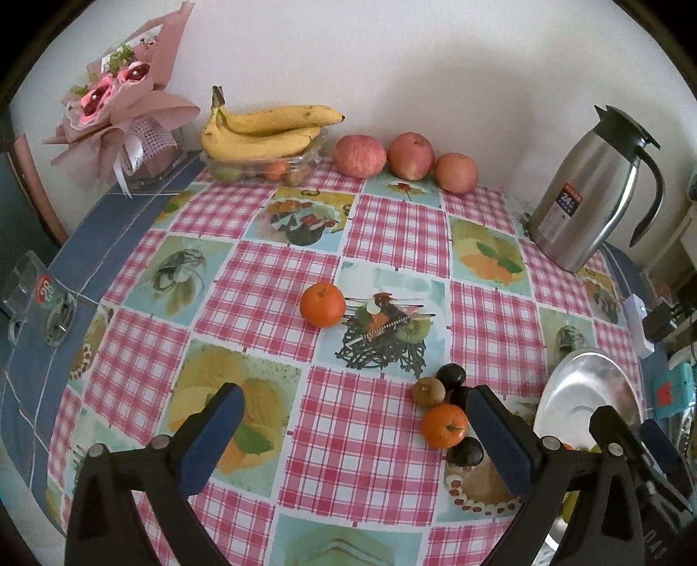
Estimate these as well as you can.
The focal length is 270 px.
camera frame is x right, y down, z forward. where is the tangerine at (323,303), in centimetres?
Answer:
(-2.5, -0.2, 21.9)
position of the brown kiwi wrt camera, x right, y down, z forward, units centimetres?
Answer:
(5.7, 6.6, 19.4)
